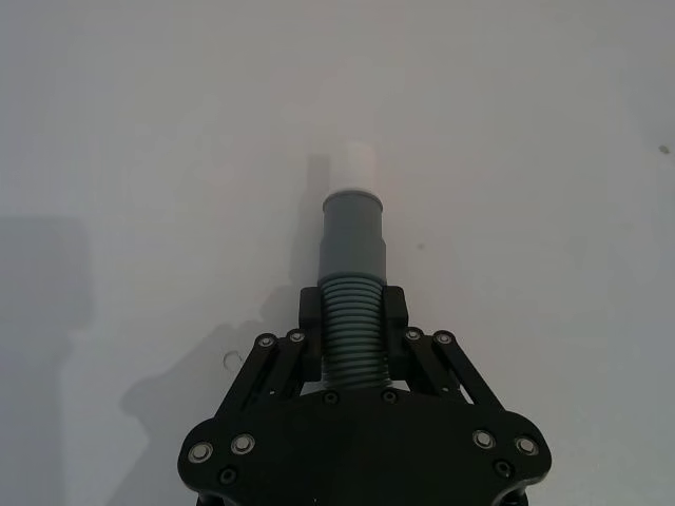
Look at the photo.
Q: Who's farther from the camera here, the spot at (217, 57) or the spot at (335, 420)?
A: the spot at (217, 57)
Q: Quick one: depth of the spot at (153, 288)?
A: 171 mm
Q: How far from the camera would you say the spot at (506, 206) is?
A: 209 mm
